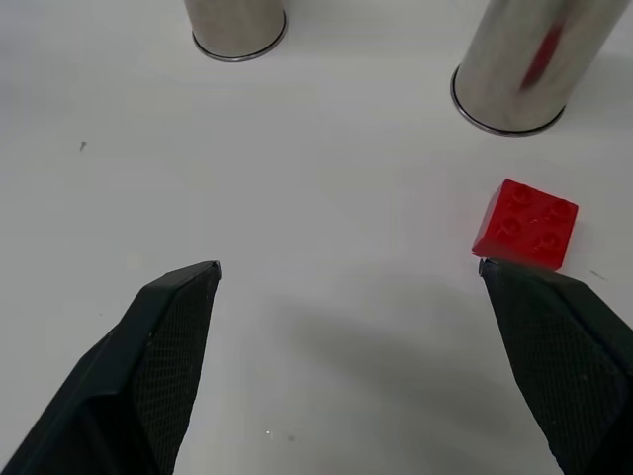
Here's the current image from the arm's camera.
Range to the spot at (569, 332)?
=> 68 millimetres from the camera.
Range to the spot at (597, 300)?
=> 72 millimetres from the camera.
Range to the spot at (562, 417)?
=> 70 millimetres from the camera.
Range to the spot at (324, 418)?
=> 137 millimetres from the camera.
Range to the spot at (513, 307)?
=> 88 millimetres from the camera.
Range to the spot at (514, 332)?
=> 87 millimetres from the camera.
